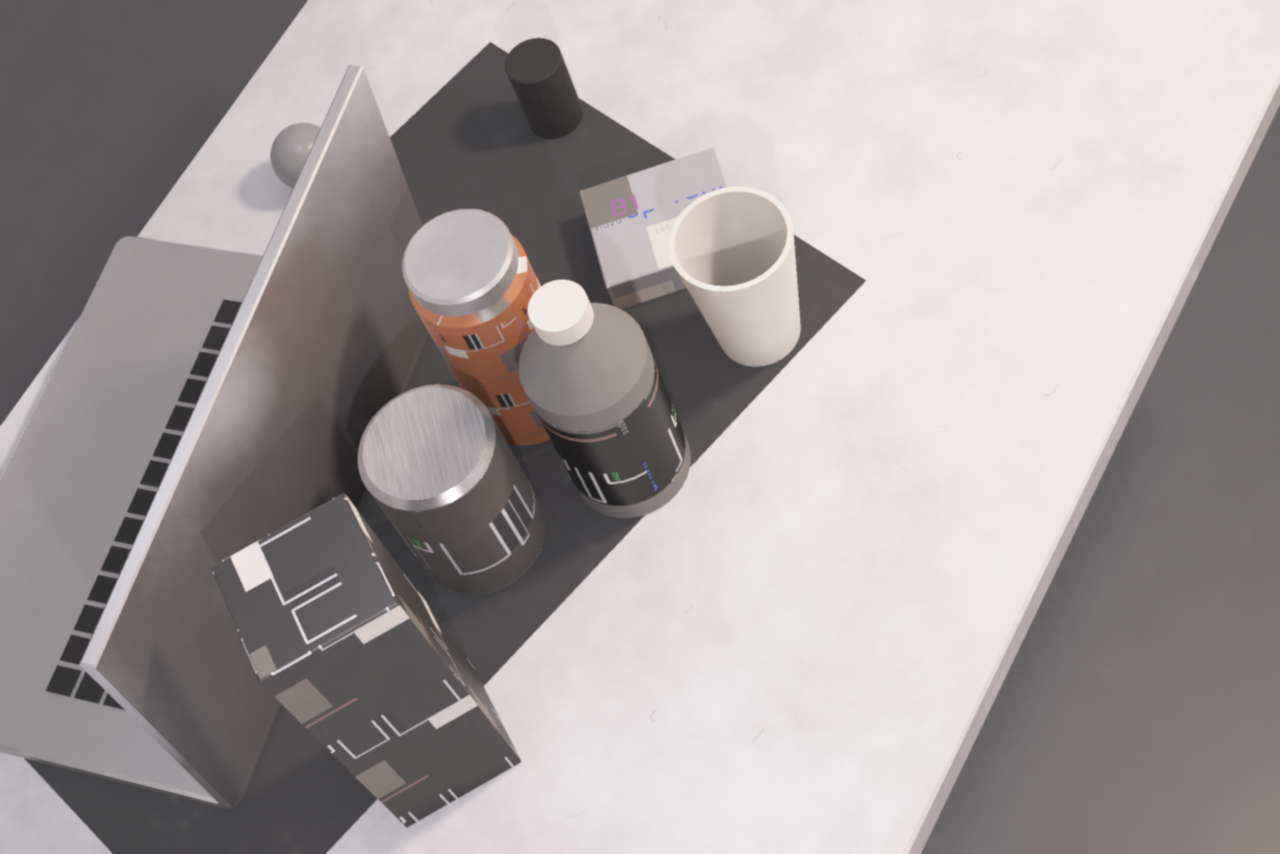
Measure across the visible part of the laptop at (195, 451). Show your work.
True size ≈ 41.2 cm
Opposite edges: (69, 769), (350, 65)
Size in pixels = √((350 - 69)² + (769 - 65)²) = 758 px
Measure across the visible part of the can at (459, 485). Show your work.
True size ≈ 7.2 cm
Opposite edges: (396, 528), (511, 451)
Size in pixels = √((511 - 396)² + (528 - 451)²) = 138 px
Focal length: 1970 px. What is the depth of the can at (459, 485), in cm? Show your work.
Depth = focal length · true size / size in pixels = 1970 · 7.2 / 138 = 102.8 cm
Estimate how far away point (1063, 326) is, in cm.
108.8
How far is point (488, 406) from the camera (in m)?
1.09
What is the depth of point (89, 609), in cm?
112.1
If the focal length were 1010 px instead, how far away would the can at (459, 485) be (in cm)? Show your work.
Depth = focal length · true size / size in pixels = 1010 · 7.2 / 138 = 52.7 cm
